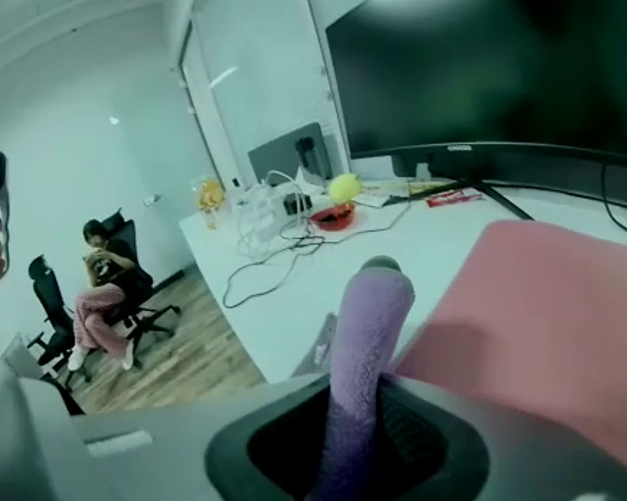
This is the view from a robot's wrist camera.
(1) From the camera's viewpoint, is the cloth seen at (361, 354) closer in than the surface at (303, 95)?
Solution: Yes
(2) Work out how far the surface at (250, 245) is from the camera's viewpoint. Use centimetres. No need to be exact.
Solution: Around 55 centimetres.
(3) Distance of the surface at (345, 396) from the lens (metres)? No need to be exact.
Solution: 0.08 metres from the camera.
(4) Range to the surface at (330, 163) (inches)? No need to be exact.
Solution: Somewhere near 37 inches.
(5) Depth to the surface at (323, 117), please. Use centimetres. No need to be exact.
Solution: Somewhere near 84 centimetres.
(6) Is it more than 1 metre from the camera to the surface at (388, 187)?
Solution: No
